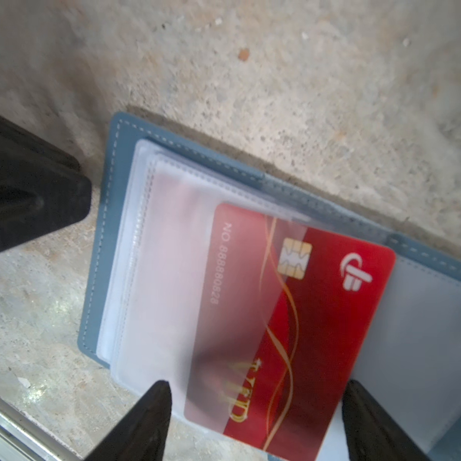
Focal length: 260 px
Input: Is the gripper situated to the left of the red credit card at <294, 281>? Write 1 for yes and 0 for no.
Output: 1
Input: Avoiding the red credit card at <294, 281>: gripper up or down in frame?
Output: down
